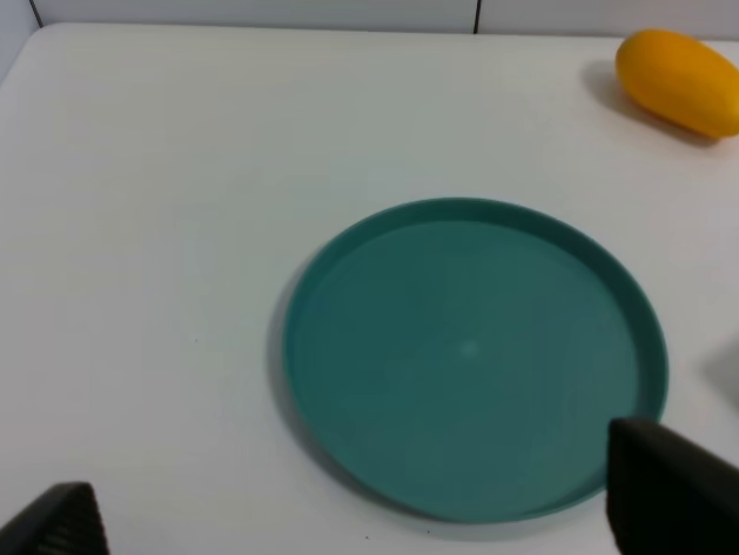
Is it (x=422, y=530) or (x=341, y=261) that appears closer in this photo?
(x=422, y=530)

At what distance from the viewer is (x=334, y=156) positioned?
0.558 meters

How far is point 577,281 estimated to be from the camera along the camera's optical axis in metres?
0.475

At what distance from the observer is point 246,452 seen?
1.294 ft

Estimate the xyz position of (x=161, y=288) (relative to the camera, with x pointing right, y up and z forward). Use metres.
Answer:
(-0.136, -0.007, 0.469)

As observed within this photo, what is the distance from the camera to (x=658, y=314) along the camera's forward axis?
0.468 m

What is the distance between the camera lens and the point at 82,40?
25.62 inches

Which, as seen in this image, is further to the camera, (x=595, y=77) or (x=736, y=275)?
(x=595, y=77)

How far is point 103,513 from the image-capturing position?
0.370 m

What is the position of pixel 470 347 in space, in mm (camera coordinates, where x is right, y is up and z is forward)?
(62, -43, 438)

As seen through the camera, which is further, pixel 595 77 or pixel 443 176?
pixel 595 77

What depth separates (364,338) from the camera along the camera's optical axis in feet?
1.441

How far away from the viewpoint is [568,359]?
436mm

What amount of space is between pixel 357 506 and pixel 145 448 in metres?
0.121

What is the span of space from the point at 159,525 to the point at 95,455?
5.6 centimetres

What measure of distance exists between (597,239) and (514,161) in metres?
0.095

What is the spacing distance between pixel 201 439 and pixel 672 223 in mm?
359
